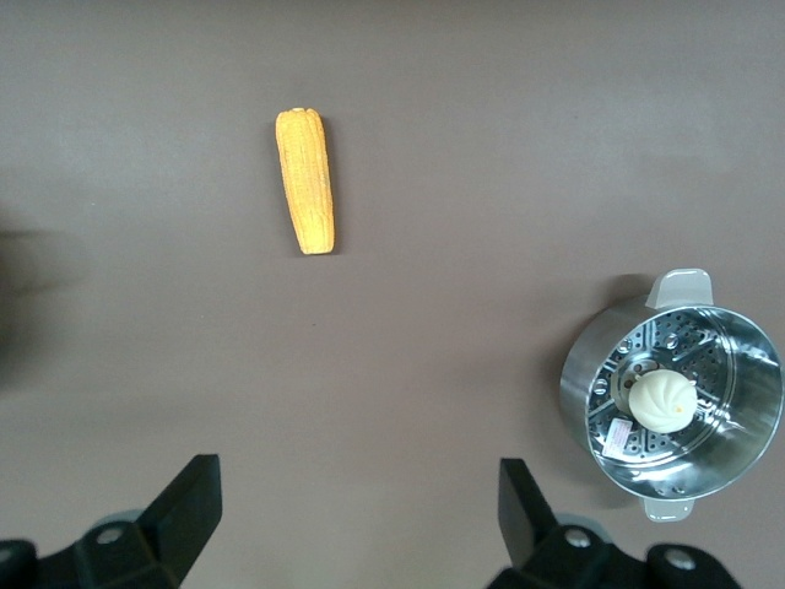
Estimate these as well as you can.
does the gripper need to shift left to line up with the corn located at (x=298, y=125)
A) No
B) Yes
B) Yes
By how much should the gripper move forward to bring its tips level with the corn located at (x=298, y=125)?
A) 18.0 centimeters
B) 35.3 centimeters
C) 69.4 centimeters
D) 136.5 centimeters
B) 35.3 centimeters
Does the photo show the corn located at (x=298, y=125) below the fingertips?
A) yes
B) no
B) no
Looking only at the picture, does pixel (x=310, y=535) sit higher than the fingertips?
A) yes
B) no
B) no
